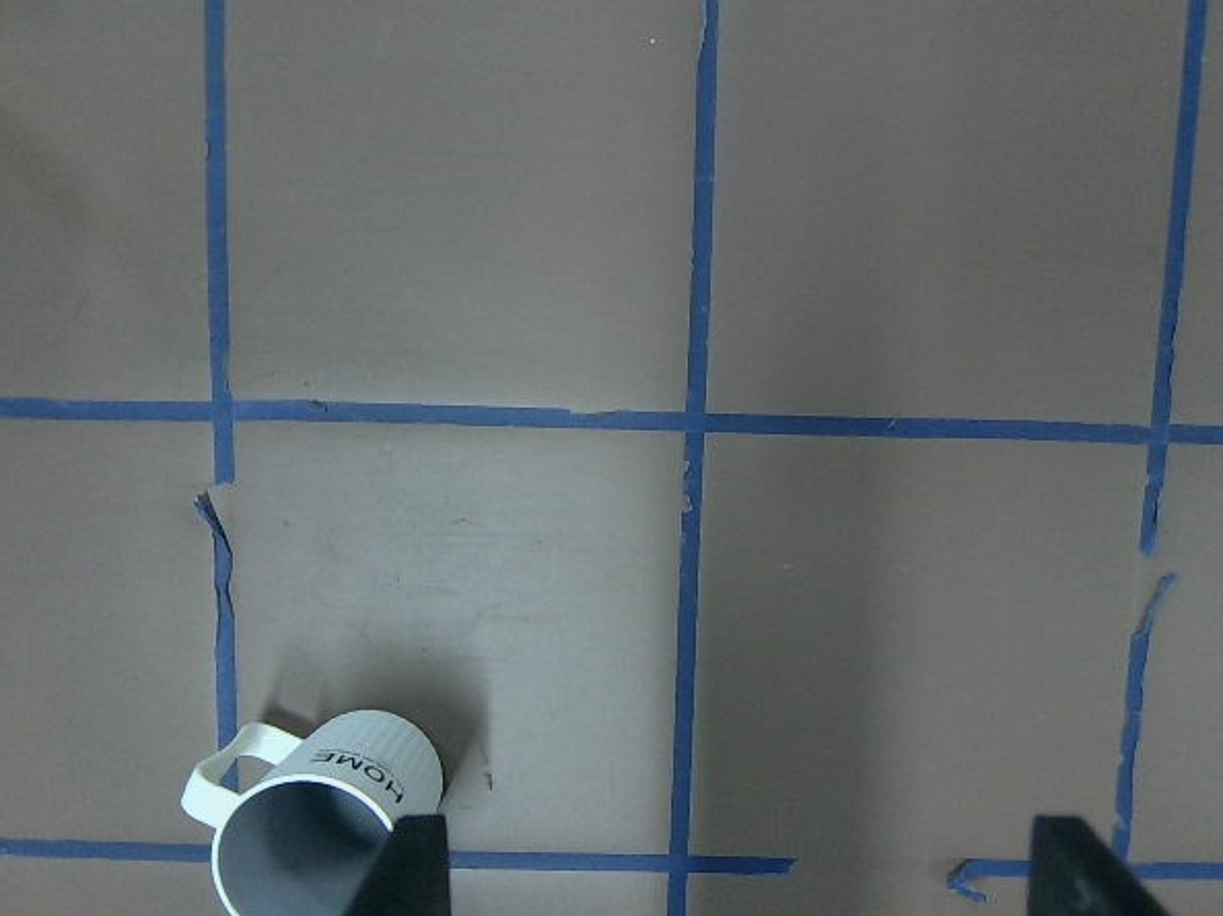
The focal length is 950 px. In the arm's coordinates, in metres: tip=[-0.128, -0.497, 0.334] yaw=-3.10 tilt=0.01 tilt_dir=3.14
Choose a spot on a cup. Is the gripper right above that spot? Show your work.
Cup: pixel (297, 838)
Going straight down, the gripper lands at: (674, 538)
Offset right in the picture ≈ -0.190 m
Offset up in the picture ≈ -0.143 m
Picture right, in the arm's axes = (cos(yaw), sin(yaw)) = (cos(-3.10), sin(-3.10)) = (-0.999, -0.042)
Picture up, in the arm's axes = (-sin(yaw), cos(yaw)) = (0.042, -0.999)
Move = offset right · picture right + offset up · picture up = -0.190 · (-0.999, -0.042) + (-0.143) · (0.042, -0.999) = (0.184, 0.151) m
Goal = tip + move = (-0.128, -0.497) + (0.184, 0.151) = (0.056, -0.346) m
Length of the move = √(0.184² + 0.151²) = 0.238 m
Lined up (within 0.02 m)? 0.238 ≥ 0.02, so no
